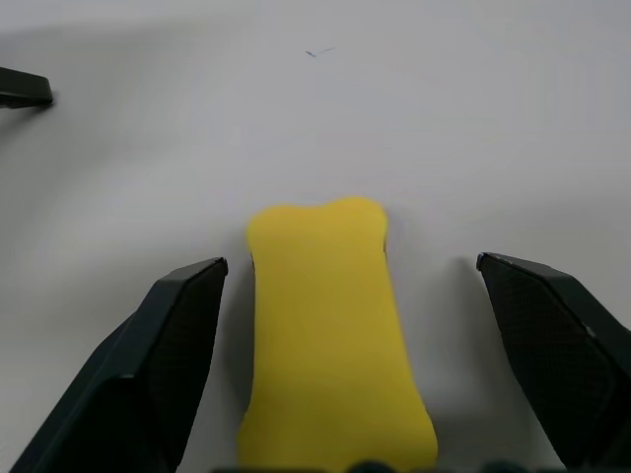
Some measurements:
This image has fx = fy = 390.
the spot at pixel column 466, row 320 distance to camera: 0.104 m
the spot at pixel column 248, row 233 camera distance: 0.108 m
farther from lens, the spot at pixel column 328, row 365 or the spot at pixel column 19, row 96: The spot at pixel column 19, row 96
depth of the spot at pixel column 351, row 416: 0.081 m
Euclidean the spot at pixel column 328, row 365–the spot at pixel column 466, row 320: 0.042 m
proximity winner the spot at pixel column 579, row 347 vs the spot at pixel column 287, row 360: The spot at pixel column 579, row 347
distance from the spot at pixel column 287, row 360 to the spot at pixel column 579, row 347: 0.056 m
